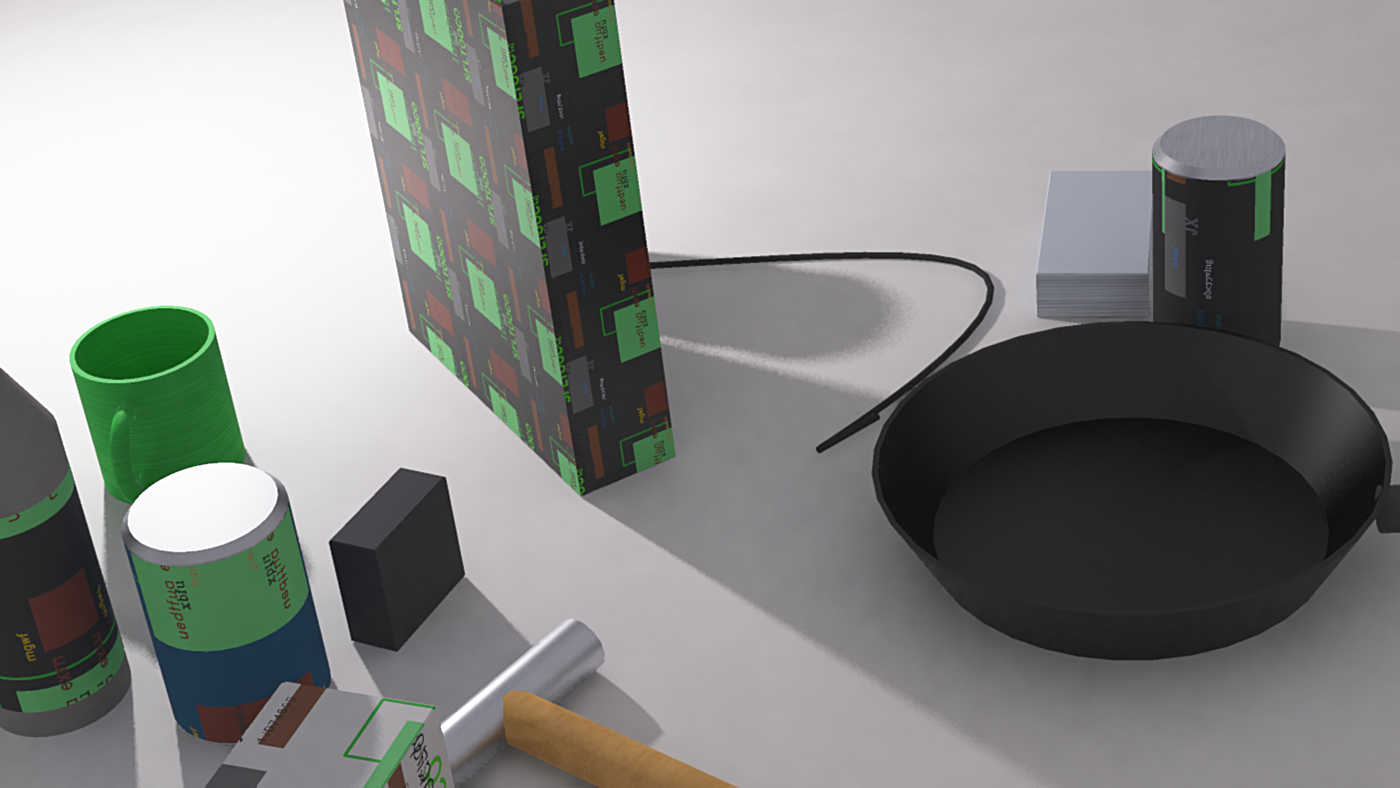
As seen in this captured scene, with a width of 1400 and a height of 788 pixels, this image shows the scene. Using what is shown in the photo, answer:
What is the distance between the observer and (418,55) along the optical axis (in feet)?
4.017

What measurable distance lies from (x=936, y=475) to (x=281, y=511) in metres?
0.329

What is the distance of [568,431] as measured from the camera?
1.231 m

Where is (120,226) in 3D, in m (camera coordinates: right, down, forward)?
(-0.366, -0.106, 1.556)

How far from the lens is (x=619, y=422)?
1.243 m

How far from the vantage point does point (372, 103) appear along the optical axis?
4.315ft

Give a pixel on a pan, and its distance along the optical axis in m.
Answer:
[1133,485], 1.203 m

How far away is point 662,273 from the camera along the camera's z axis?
1.434 m

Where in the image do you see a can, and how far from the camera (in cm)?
(1219, 225), 123.0 cm

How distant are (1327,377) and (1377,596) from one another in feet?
0.407

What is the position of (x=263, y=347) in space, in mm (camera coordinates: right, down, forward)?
(-250, -27, 1411)

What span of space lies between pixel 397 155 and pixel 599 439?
0.651 feet

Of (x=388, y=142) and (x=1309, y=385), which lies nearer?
(x=1309, y=385)

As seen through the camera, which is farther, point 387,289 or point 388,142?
point 387,289

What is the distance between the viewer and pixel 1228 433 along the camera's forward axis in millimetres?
1232

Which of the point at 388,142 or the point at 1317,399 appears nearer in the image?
the point at 1317,399

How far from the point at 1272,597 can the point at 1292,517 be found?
11.1 cm

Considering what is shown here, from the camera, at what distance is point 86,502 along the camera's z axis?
1.296 meters

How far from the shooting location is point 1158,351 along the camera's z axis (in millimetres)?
1247
